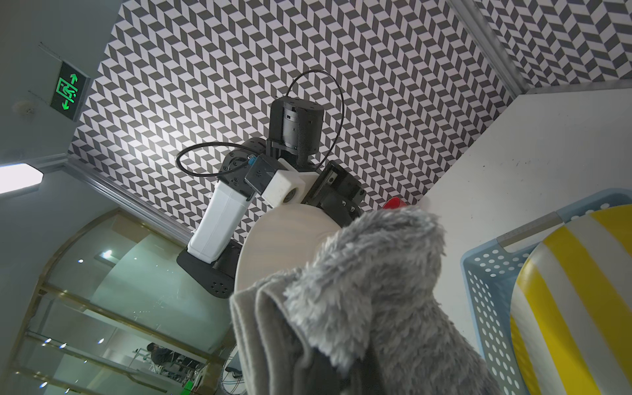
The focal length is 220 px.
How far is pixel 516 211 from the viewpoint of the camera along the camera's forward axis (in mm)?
417

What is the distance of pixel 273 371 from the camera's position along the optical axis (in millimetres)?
79

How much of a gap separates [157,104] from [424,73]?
2.369 feet

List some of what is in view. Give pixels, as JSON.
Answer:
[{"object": "fluffy grey cloth", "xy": [358, 290]}]

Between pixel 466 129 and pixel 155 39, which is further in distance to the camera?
pixel 466 129

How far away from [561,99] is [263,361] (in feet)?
2.382

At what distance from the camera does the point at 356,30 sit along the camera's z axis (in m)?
0.543

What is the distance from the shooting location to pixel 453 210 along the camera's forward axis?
1.806 feet

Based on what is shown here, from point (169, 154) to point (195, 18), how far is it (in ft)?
1.110

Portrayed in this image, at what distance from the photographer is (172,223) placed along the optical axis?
0.735 metres

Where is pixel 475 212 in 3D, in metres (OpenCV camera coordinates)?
(0.331, 0.018, 0.491)

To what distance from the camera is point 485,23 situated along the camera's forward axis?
54.3cm

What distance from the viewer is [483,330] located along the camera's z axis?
301 mm

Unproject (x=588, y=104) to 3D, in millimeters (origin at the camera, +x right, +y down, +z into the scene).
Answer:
(513, -181, 431)

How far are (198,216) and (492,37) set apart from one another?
96.9 cm

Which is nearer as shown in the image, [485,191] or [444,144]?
[485,191]

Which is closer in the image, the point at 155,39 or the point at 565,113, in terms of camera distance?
the point at 565,113

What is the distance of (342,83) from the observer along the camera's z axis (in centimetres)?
59.7
